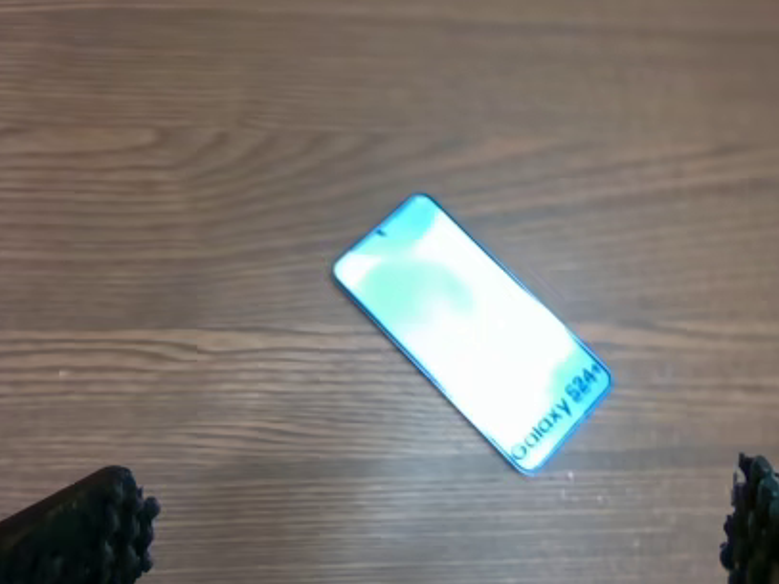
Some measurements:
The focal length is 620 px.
the slim rectangular phone at pixel (515, 372) forward separation from fingertips along the gripper's pointing direction	8.4 inches
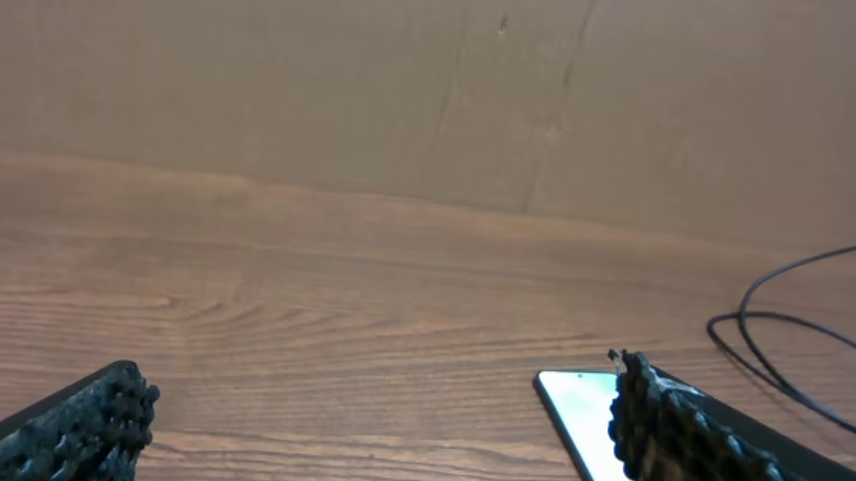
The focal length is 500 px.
the phone at pixel (576, 391) forward separation from fingertips along the gripper's pointing direction	7.9 inches
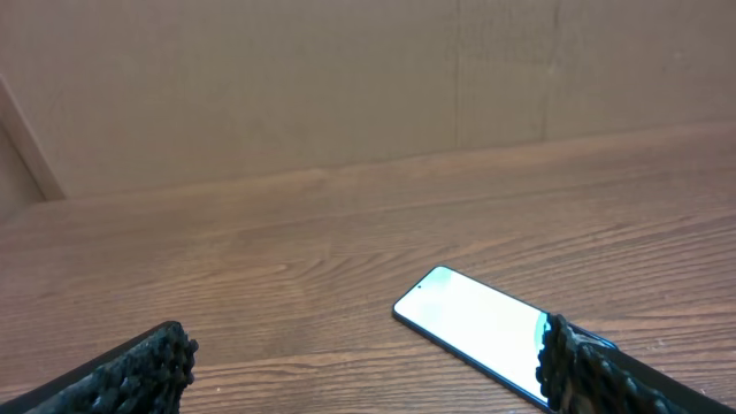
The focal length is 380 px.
the phone at pixel (478, 322) forward separation from fingertips along the gripper's pointing direction	6.2 inches
